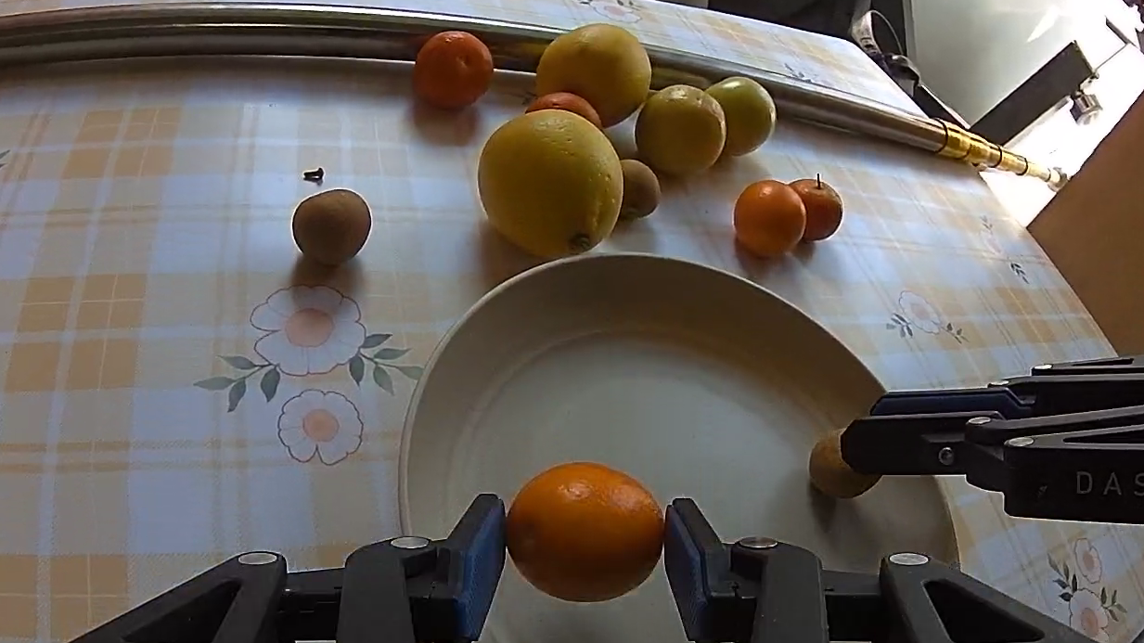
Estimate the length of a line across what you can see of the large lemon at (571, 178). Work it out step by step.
Actual size ≈ 5.4 cm
Endpoints: (481, 197), (621, 169)
Apparent size = sqrt((621 - 481)^2 + (197 - 169)^2) = 143 px
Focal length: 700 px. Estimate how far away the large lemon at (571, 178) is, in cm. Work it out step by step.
Distance = focal length * actual size / apparent size = 700 * 5.4 / 143 = 26.4 cm
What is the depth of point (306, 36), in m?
0.301
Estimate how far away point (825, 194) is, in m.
0.340
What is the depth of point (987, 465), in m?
0.157
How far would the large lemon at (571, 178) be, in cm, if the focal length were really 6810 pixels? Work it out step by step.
Distance = focal length * actual size / apparent size = 6810 * 5.4 / 143 = 257.2 cm
